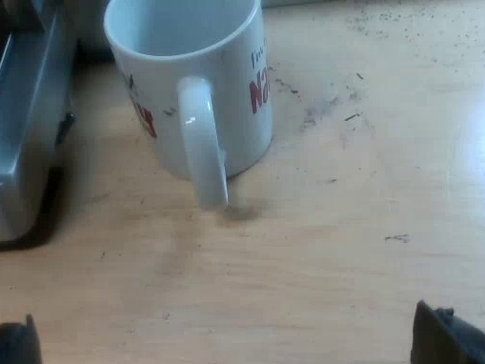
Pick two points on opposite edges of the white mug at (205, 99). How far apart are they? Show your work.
Actual size ≈ 7.7 cm
Edges: (134, 106), (269, 94)
Size in the image = √((269 - 134)² + (106 - 94)²) = 136 px
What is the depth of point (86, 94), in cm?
41.9
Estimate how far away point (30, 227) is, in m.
0.333
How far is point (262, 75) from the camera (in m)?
0.319
